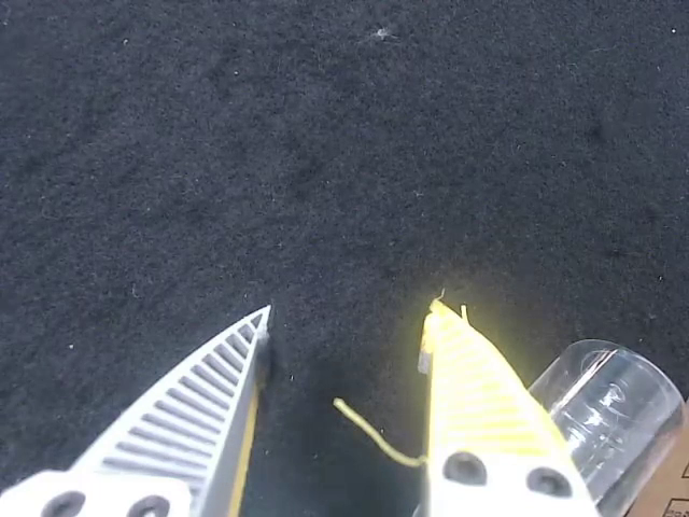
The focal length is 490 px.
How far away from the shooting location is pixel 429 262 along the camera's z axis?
0.19 metres

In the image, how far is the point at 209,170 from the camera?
189 millimetres

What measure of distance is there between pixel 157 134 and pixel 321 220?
0.236 ft

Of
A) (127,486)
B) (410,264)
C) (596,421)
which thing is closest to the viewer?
(127,486)

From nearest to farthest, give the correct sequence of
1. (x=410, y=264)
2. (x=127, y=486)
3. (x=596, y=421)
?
(x=127, y=486) < (x=596, y=421) < (x=410, y=264)

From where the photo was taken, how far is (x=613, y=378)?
0.511 feet

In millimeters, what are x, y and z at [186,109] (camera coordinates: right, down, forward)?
(-59, -58, 198)

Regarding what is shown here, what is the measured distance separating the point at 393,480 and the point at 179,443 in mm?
97

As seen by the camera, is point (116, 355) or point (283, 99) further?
point (283, 99)

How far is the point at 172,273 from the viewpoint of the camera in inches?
6.73

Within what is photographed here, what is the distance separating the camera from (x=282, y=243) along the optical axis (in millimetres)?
183

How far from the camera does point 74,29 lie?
203 millimetres

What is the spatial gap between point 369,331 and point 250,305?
0.04 m

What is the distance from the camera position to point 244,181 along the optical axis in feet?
0.63

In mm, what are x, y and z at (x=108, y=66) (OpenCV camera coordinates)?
(-91, -75, 199)

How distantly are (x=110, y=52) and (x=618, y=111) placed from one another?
24.4cm

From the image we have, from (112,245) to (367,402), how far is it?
0.10 meters

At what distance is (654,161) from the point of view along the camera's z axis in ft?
0.80

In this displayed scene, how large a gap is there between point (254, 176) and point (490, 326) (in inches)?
4.27

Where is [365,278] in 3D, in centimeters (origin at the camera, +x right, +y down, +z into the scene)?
(1.3, 1.0, 18.5)

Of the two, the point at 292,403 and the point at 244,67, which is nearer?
the point at 292,403

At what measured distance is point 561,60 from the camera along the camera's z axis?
25.9 cm
